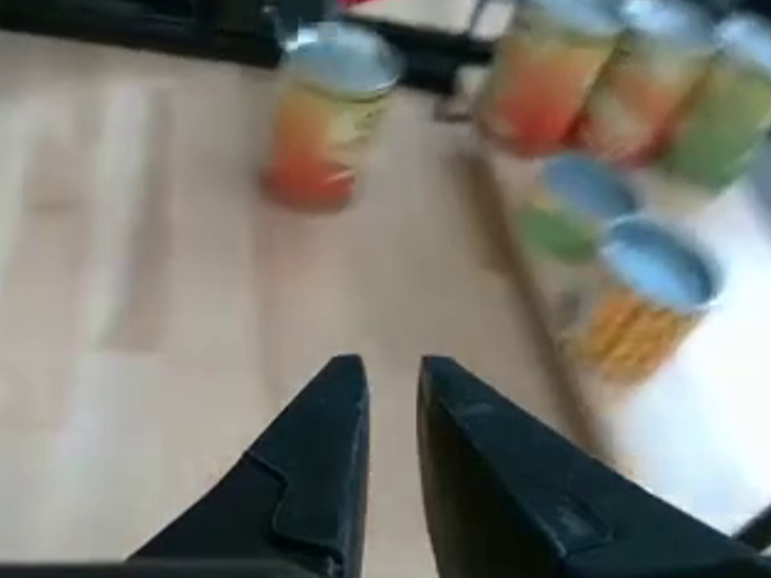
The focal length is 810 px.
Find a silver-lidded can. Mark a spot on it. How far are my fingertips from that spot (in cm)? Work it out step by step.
Where the fingertips would meet: pixel (408, 400), depth ≈ 10.9 cm
Silver-lidded can: pixel (553, 47), depth ≈ 48.2 cm
Forward = object depth - fingertip depth = 48.2 - 10.9 = 37.3 cm
Right of the fingertips ≈ 12.3 cm
Down from the fingertips ≈ -14.8 cm
Straight-line distance = √(forward² + right² + down²) = √(37.3² + 12.3² + (-14.8)²) = 42.0 cm
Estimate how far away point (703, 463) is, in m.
0.39
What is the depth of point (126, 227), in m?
0.47
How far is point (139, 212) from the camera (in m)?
0.48
